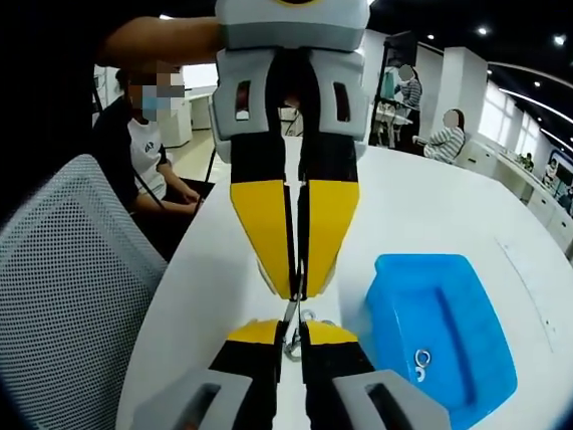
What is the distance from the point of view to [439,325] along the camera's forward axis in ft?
0.514

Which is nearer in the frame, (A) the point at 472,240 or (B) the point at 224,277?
(B) the point at 224,277

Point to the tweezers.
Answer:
(293, 316)

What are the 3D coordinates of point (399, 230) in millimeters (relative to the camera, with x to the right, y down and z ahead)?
(171, 22, 288)

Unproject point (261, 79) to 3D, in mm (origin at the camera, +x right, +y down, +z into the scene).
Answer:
(-13, -66, 88)

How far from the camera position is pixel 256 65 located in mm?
89

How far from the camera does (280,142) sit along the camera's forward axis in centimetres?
8.4

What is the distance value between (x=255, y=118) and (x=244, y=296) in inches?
6.42

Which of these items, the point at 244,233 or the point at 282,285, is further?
the point at 244,233

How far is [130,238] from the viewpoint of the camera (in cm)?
17.9

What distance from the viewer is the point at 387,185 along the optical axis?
0.413m

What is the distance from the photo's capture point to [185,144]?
293.6 cm

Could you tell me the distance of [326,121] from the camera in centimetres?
8.6

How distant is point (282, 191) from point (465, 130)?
2.238 m

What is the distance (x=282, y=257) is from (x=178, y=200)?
0.825m

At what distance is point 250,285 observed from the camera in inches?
7.99

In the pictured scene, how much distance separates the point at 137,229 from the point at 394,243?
32.4cm

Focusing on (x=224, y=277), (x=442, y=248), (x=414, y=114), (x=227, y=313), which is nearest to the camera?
(x=227, y=313)
